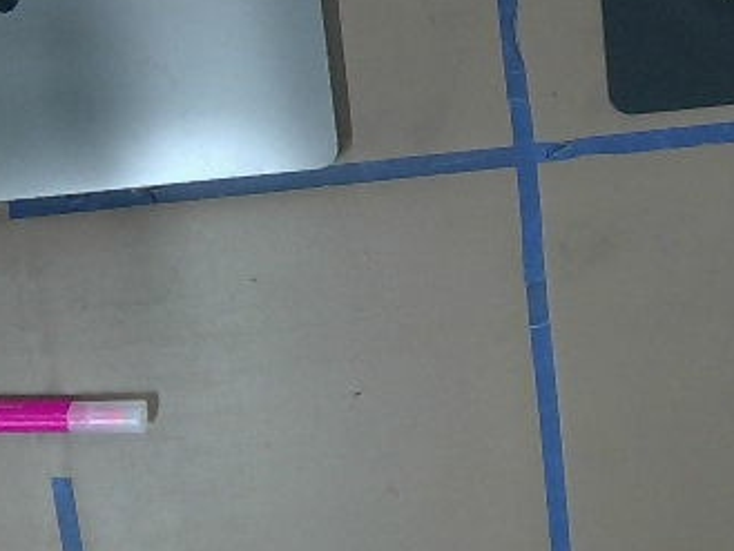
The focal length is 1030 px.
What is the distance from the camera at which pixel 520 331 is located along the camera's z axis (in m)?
0.506

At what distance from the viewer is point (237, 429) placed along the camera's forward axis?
1.741ft

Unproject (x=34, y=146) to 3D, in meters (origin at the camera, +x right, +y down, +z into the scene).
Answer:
(-0.155, -0.061, 0.504)

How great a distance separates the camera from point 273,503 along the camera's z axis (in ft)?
1.760

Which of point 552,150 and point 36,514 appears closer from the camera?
point 552,150

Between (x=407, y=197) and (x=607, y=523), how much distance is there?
0.195m

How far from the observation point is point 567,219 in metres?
0.493

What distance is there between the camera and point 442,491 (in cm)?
52.7

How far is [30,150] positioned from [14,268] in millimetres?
61

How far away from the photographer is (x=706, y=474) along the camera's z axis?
1.677 ft

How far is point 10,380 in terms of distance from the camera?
0.537m

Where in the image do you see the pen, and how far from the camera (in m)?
(14, 418), 0.531 m

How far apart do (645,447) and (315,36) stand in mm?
259

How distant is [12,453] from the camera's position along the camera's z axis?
545 millimetres

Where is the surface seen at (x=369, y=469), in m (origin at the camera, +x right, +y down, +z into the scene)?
(0.002, 0.098, 0.528)

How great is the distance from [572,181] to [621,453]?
0.140 meters

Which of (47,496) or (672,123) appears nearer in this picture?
(672,123)
